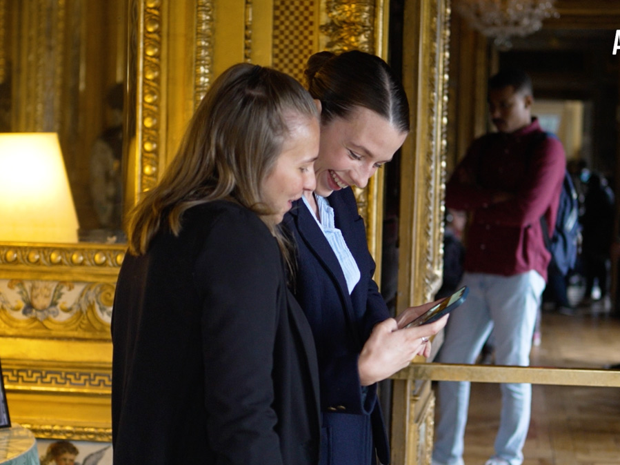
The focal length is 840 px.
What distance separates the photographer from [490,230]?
355cm

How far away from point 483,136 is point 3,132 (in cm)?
213

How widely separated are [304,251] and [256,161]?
268 mm

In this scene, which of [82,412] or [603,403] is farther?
[603,403]

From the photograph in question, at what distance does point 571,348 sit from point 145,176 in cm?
516

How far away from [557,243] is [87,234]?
2283 mm

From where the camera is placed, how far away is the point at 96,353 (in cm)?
247

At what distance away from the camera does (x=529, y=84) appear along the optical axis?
3641 mm

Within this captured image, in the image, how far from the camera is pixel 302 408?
52.5 inches

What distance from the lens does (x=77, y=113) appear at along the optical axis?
2.51 metres

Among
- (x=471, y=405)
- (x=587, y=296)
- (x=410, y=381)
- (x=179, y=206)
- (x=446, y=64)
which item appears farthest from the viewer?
(x=587, y=296)

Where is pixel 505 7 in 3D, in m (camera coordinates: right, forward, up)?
(1.61, 6.84, 1.84)

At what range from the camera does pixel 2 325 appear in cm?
251

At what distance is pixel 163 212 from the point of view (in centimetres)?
126

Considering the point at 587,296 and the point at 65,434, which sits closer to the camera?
the point at 65,434

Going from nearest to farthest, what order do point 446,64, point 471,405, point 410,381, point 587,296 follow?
point 410,381, point 446,64, point 471,405, point 587,296

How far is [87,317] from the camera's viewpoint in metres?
2.47

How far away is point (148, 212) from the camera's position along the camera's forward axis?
1279mm

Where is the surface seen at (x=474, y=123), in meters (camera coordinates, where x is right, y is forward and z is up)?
(1.61, 8.20, 1.07)

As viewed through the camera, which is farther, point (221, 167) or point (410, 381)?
point (410, 381)

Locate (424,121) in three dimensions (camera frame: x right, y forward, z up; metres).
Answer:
(0.35, 2.57, 0.34)

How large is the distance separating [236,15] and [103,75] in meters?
0.44

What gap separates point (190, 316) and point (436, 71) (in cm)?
182
